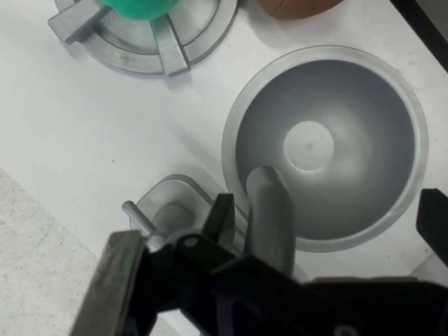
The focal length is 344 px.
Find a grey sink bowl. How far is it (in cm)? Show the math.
Location: (324, 53)
Endpoints: (238, 94), (412, 199)
Apparent size = √((412 − 238)² + (199 − 94)²) = 203 px
Physical size ≈ 16.5 cm
Depth = focal length × physical size / apparent size = 344 × 16.5 / 203 = 28.0 cm
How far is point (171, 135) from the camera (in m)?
0.278
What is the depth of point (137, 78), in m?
0.271
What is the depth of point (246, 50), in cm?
27.2
